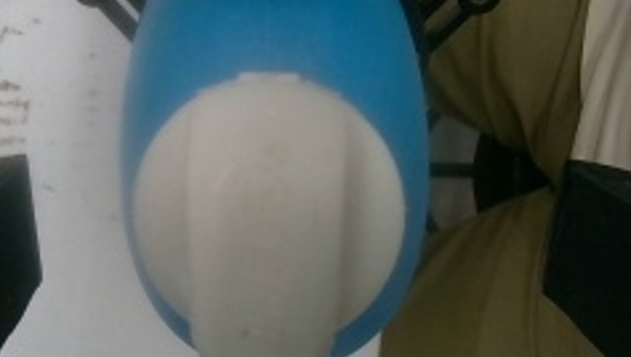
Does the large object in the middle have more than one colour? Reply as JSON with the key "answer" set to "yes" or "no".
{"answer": "yes"}
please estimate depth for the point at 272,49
8.5 centimetres
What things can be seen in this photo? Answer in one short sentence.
There is a blue object with a rounded white part, a white surface, khaki trousers, thin black rods and two black gripper fingers.
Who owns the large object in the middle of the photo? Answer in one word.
Unknown
